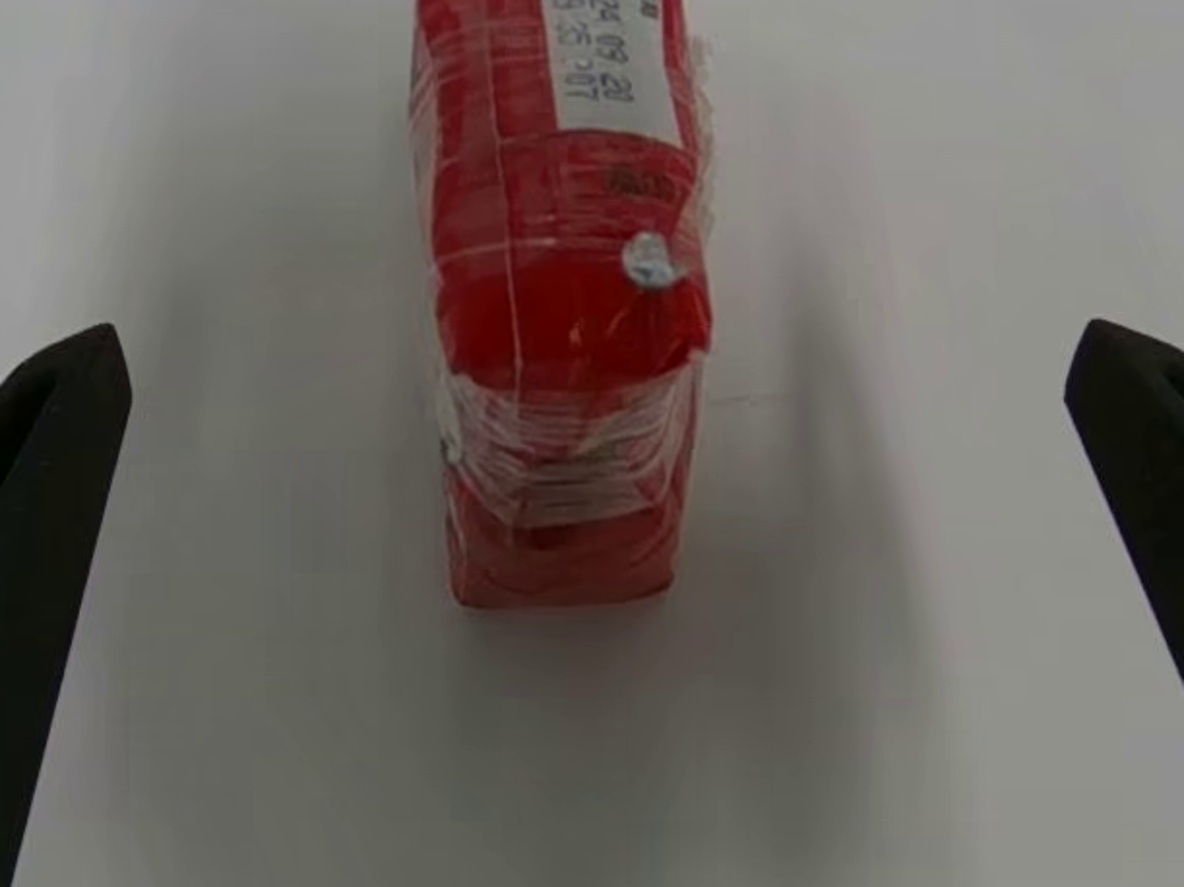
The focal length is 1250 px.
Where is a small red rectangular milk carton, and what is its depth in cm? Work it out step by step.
Pixel: (557, 119)
Edges: (433, 285), (706, 274)
Apparent span = √((706 - 433)² + (285 - 274)²) = 273 px
Actual span ≈ 2.5 cm
Distance = focal length × actual span / apparent span = 1250 × 2.5 / 273 = 11.4 cm
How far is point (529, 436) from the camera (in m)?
0.12
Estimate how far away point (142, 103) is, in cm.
23.0
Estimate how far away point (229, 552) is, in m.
0.19
